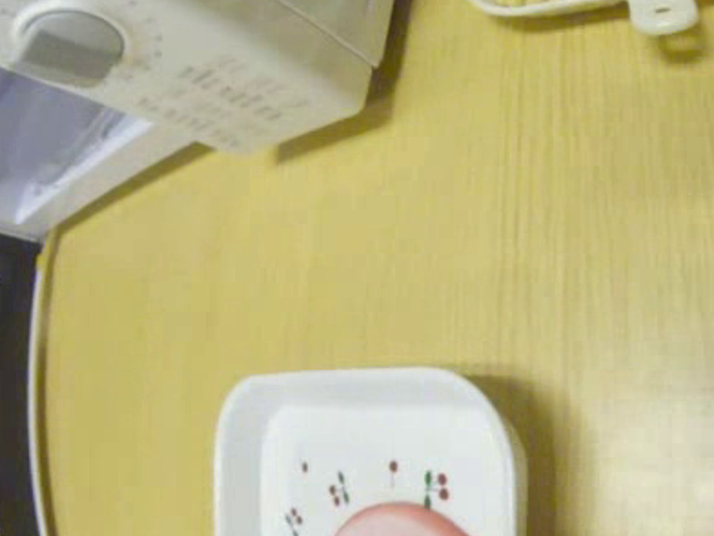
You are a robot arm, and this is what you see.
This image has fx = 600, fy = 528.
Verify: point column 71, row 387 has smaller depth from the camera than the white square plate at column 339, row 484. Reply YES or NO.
NO
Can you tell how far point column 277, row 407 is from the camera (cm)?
22.6 centimeters or so.
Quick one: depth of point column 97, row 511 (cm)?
Roughly 34.7 centimeters from the viewpoint.
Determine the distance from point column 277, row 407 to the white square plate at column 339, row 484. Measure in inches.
About 1.9 inches apart.
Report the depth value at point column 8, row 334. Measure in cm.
Estimated at 46.3 centimeters.
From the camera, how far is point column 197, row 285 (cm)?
Somewhere near 31.2 centimeters.
